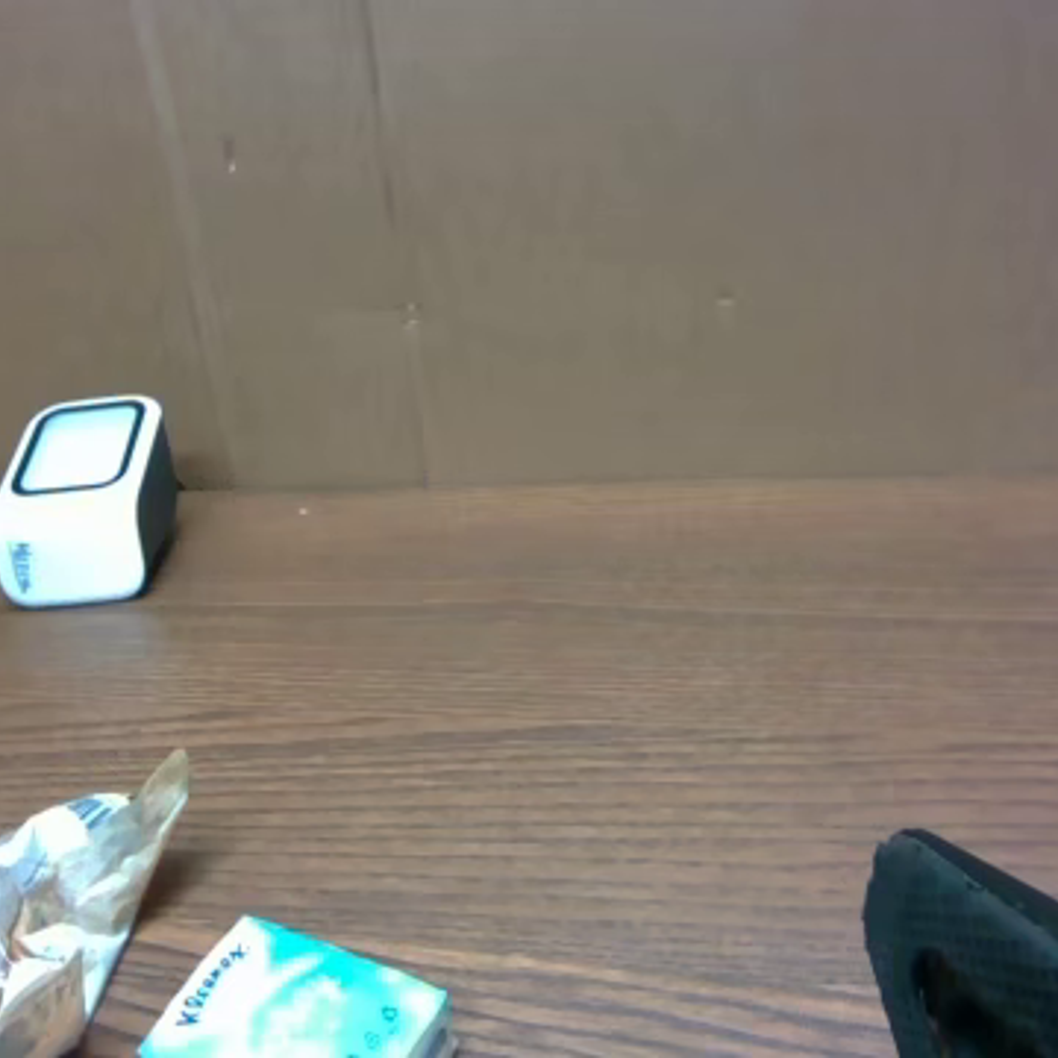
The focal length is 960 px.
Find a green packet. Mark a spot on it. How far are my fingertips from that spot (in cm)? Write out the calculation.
Where the fingertips would meet: pixel (412, 875), depth: about 9.5 cm
Green packet: pixel (283, 997), depth: about 26.5 cm
Ahead = object depth - fingertip depth = 26.5 - 9.5 = 17.0 cm
Right of the fingertips: about -3.6 cm
Down from the fingertips: about 9.7 cm
Straight-line distance = sqrt(ahead^2 + right^2 + down^2) = sqrt(17.0^2 + (-3.6)^2 + 9.7^2) = 19.9 cm
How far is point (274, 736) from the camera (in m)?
0.424
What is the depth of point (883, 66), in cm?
48.6
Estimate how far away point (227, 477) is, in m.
0.701
